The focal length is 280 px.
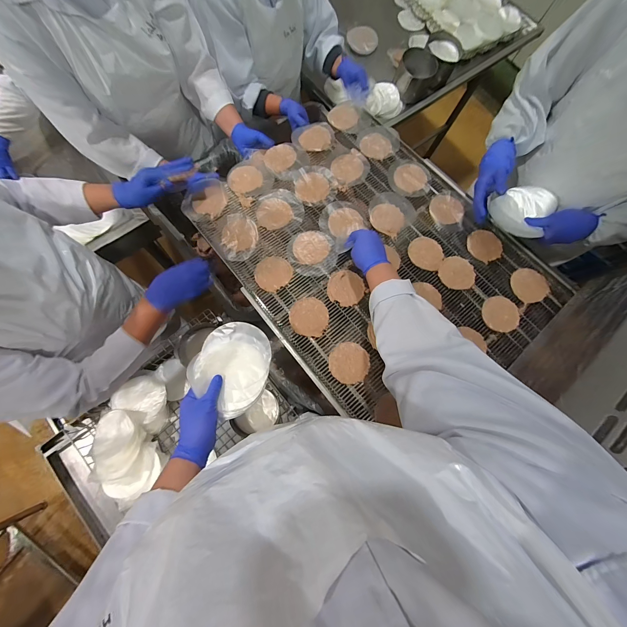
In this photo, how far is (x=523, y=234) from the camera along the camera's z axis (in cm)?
62.1

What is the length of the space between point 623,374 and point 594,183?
1.521 feet

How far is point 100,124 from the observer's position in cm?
71.0

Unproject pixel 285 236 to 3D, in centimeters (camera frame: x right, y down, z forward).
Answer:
(-7.0, -19.7, 70.5)

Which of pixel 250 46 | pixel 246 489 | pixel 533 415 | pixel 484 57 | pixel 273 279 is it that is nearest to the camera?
pixel 246 489

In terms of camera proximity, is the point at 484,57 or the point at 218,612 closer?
the point at 218,612

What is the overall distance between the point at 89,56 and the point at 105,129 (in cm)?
14.3

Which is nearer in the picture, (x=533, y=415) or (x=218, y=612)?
(x=218, y=612)

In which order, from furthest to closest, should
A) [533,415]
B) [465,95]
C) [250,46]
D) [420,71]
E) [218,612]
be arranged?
1. [465,95]
2. [420,71]
3. [250,46]
4. [533,415]
5. [218,612]

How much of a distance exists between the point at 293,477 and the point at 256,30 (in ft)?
3.706

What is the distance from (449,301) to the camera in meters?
0.657

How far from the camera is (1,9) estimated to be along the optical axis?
1.785 feet

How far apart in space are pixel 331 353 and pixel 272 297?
0.190m

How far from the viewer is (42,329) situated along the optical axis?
19.01 inches

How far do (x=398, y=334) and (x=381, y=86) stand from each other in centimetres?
112.2

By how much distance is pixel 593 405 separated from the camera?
383 mm

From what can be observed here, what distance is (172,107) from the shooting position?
81.9 cm

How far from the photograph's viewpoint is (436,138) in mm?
2036

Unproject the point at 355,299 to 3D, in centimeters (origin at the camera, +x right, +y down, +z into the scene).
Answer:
(9.7, -3.4, 64.7)

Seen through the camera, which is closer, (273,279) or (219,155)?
(273,279)

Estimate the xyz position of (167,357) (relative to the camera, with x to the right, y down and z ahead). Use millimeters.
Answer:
(-459, 139, 871)

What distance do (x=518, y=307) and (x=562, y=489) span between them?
0.601m

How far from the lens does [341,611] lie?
0.133m
